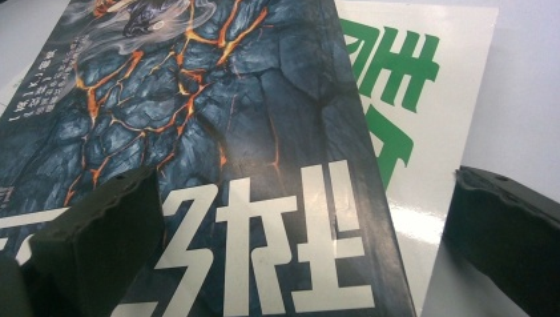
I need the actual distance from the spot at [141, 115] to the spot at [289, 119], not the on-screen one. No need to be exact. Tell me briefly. That's roughly 3 inches.
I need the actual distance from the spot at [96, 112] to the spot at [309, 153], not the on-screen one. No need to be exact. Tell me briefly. That's roughly 4 inches.
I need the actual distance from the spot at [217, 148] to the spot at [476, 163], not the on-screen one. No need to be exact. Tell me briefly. That's roughly 4 inches.
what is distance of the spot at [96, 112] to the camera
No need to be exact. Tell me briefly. The depth is 5 inches.
